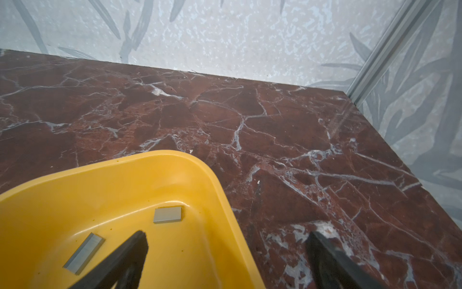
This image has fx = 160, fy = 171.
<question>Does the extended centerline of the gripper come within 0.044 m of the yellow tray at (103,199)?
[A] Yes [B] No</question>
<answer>B</answer>
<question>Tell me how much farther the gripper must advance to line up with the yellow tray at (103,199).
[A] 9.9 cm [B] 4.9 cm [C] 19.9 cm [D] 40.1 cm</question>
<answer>B</answer>
